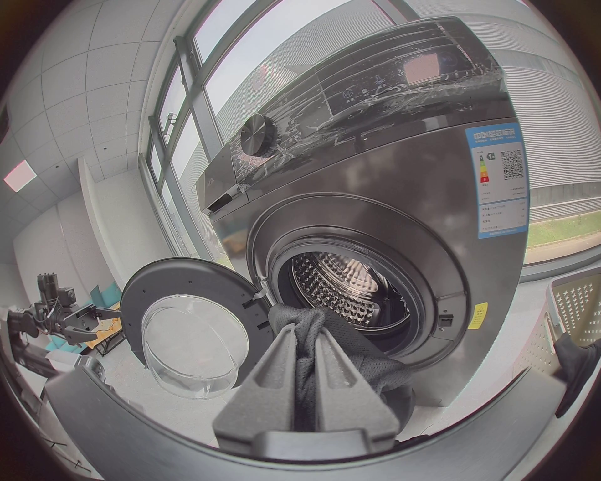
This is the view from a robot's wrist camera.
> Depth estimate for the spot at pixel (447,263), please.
about 5.9 inches
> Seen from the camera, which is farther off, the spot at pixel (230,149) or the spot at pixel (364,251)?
the spot at pixel (230,149)
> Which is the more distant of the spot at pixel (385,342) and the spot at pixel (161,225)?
the spot at pixel (161,225)
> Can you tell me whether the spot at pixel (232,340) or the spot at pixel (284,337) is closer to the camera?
the spot at pixel (284,337)
